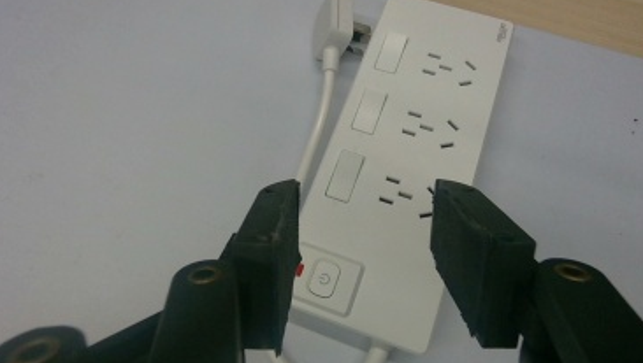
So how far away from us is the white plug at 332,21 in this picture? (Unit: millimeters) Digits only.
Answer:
239
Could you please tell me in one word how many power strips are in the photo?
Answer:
One
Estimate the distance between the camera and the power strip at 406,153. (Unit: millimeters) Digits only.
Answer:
218
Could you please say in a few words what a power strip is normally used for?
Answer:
Powering several electrical devices
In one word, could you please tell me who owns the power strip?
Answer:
Unknown
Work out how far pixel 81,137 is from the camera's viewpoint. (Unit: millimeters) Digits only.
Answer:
264
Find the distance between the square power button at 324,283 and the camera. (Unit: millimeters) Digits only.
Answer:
195
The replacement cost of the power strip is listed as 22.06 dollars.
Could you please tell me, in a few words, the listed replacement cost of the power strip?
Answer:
22.06 dollars
